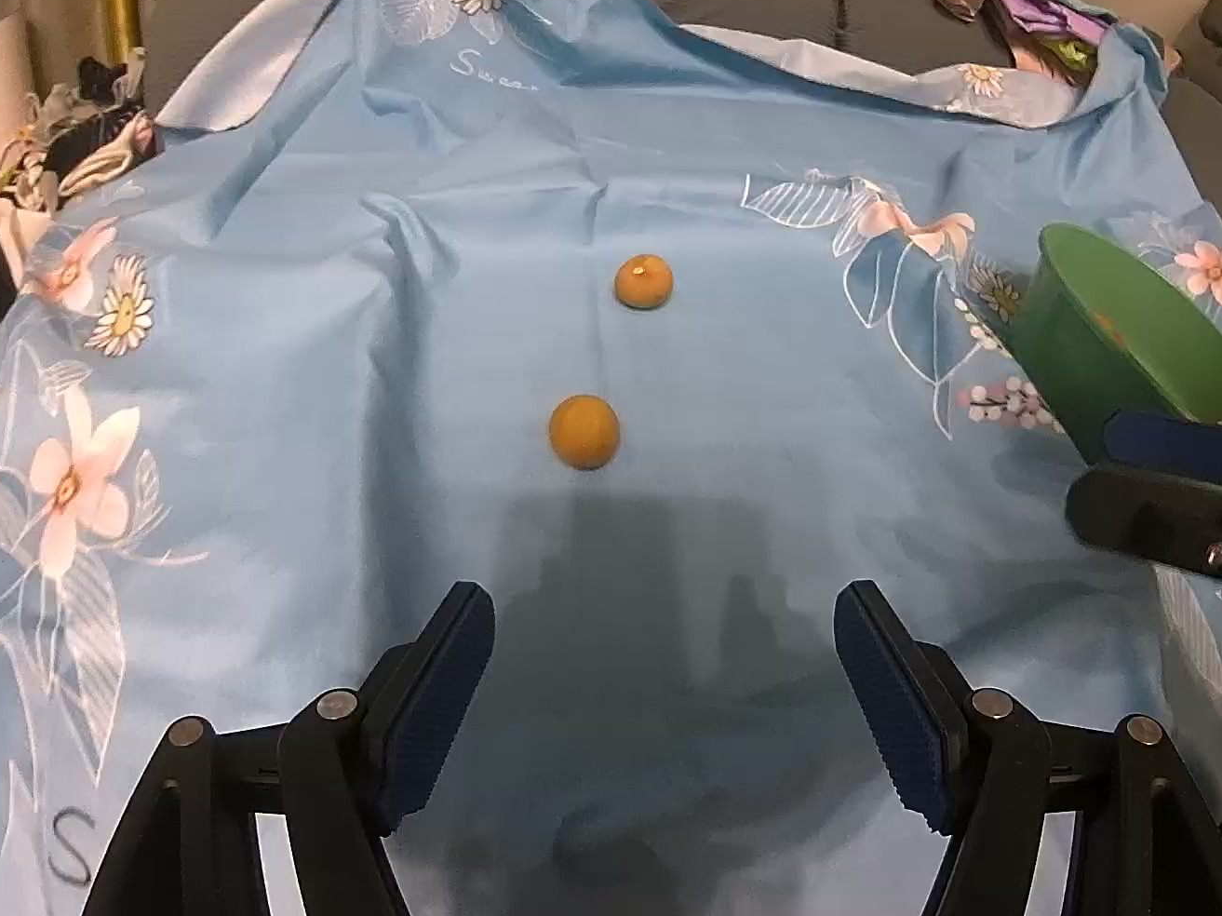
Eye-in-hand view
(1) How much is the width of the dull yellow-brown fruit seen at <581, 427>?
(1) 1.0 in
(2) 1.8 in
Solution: 1
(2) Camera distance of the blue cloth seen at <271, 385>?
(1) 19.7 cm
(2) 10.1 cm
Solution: 1
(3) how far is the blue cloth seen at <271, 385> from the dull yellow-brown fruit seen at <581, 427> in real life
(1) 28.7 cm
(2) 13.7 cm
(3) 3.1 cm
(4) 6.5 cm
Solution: 2
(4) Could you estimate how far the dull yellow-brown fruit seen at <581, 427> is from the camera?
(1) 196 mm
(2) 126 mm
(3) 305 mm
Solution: 1
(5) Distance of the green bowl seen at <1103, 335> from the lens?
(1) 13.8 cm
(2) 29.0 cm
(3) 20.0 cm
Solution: 3
